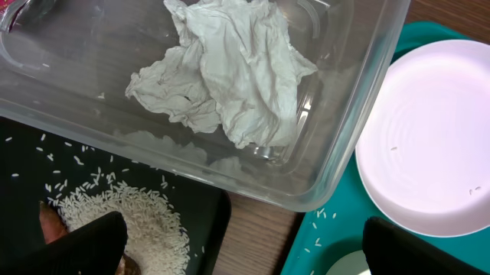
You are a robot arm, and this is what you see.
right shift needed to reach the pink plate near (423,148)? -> yes
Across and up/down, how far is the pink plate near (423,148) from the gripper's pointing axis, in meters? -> right 0.182 m; down 0.048 m
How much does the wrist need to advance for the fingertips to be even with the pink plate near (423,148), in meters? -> 0.152 m
